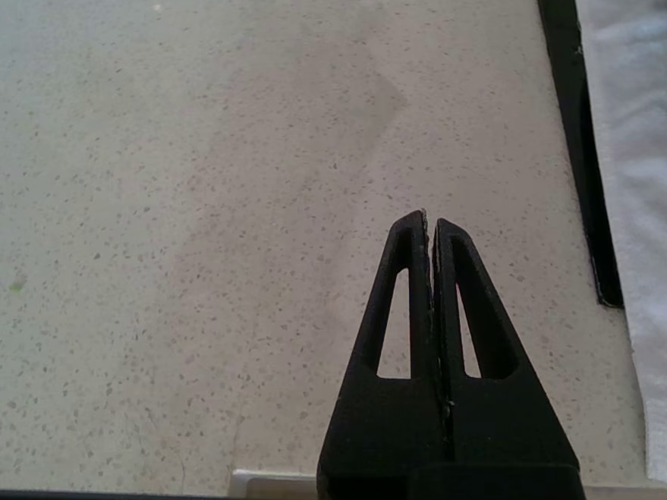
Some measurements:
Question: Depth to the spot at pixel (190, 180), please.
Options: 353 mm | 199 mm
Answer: 353 mm

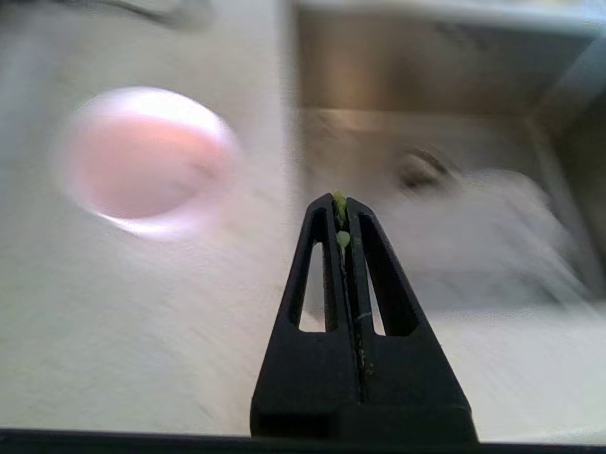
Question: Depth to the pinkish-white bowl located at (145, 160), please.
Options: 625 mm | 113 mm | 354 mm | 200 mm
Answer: 354 mm

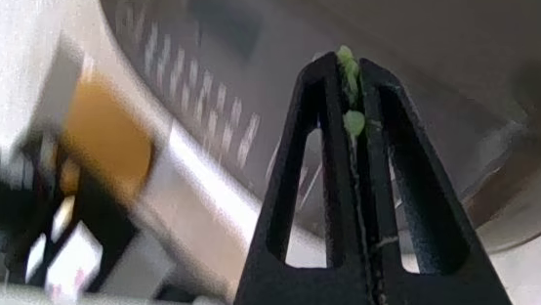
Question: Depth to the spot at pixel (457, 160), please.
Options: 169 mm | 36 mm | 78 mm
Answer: 169 mm

